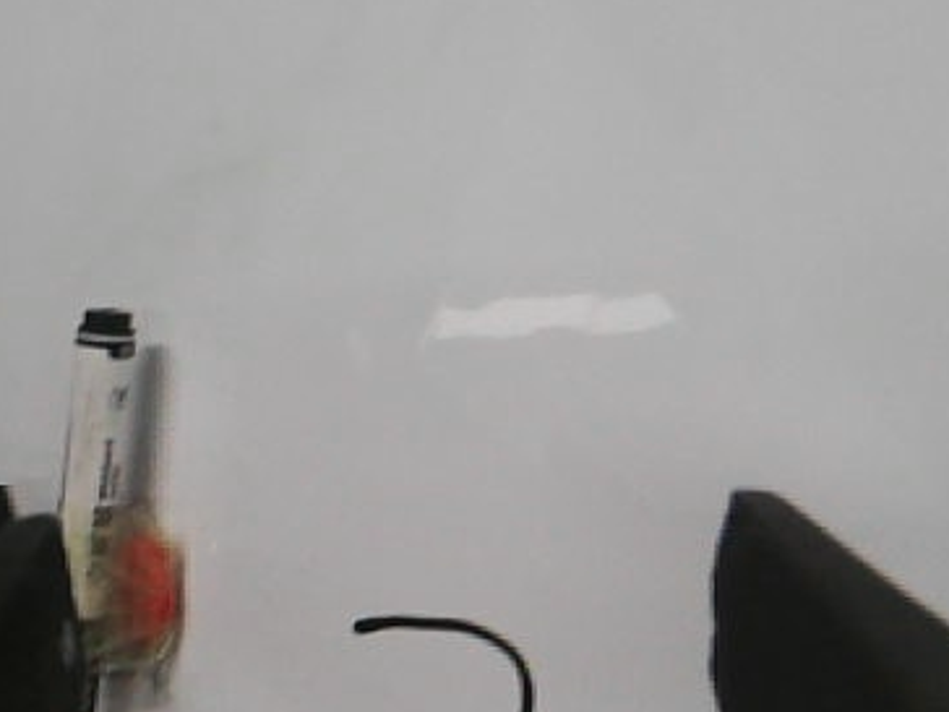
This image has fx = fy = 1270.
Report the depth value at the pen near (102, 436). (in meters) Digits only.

0.344

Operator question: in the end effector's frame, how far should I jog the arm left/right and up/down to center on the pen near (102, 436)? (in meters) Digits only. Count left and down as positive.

(0.076, 0.097)

